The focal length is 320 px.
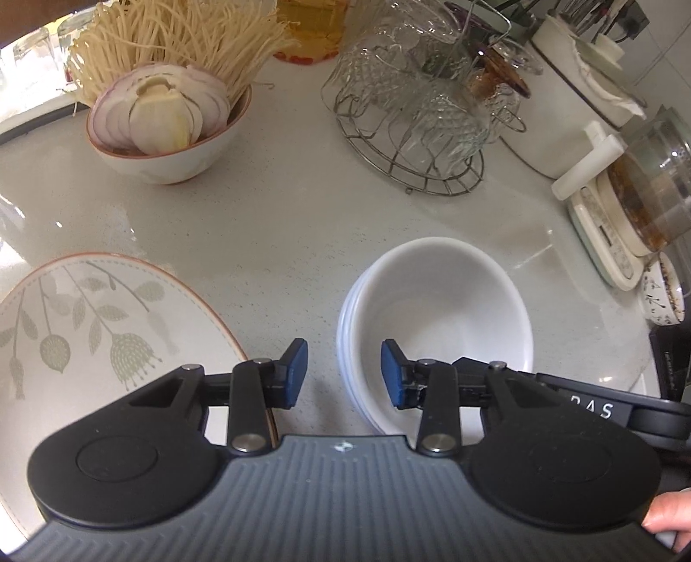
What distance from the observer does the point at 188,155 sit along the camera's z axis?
0.162 meters

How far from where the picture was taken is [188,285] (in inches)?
7.66

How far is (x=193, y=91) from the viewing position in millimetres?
136

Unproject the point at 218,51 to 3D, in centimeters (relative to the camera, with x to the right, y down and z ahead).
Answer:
(-8.3, -14.4, 16.3)

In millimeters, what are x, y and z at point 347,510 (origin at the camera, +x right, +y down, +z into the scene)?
(0, 39, 43)

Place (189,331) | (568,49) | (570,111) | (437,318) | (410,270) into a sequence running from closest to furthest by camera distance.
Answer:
(189,331)
(410,270)
(437,318)
(568,49)
(570,111)

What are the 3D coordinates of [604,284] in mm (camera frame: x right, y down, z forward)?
(350, 17, 335)

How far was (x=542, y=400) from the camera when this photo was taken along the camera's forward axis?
7.4 centimetres

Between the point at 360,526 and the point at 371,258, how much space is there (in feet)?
0.688

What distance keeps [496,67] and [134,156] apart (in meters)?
0.235

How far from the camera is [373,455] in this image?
57 mm

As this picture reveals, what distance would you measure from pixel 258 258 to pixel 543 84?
368 mm

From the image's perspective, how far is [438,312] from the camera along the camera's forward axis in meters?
0.200

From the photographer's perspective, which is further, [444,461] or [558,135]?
[558,135]

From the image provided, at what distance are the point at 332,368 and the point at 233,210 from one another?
131mm

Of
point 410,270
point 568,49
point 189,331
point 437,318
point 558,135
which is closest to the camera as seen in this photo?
point 189,331

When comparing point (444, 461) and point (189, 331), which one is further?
point (189, 331)

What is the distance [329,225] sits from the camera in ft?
0.797

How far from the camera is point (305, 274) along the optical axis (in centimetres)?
22.2

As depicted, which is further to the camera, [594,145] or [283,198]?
[594,145]

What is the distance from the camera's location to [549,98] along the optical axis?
0.285 m

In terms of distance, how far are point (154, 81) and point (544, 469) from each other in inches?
8.50

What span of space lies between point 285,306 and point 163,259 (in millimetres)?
90
